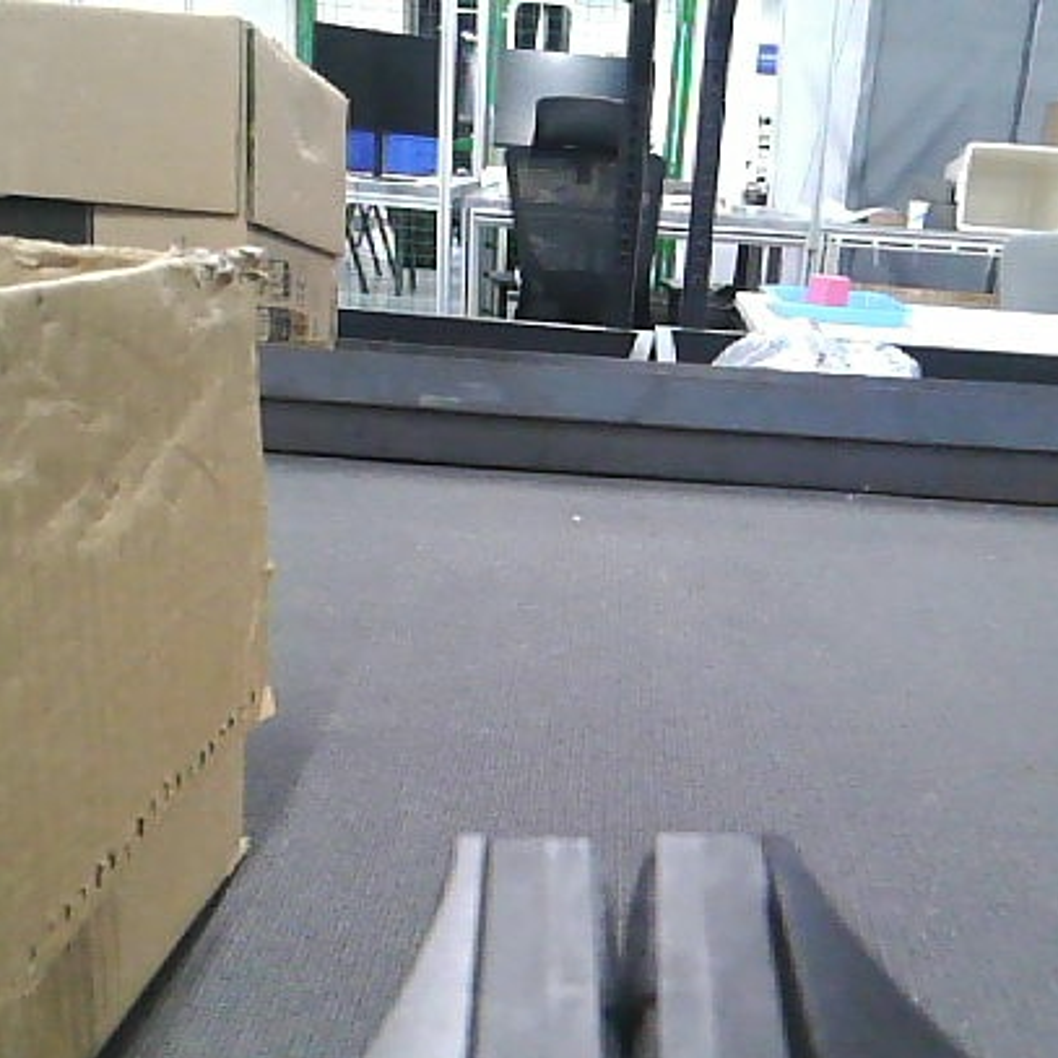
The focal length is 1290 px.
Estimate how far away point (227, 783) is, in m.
0.406
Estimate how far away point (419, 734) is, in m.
0.533
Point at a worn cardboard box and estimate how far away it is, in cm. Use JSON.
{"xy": [11, 677], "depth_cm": 26.0}
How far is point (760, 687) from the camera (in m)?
0.603
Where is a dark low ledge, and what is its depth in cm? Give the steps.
Position in the image: (830, 430)
Edges: (854, 488), (861, 379)
Size in pixels = √((861 − 854)² + (488 − 379)²) = 109 px
Physical size ≈ 8.3 cm
Distance = focal length × physical size / size in pixels = 1290 × 8.3 / 109 = 98.2 cm
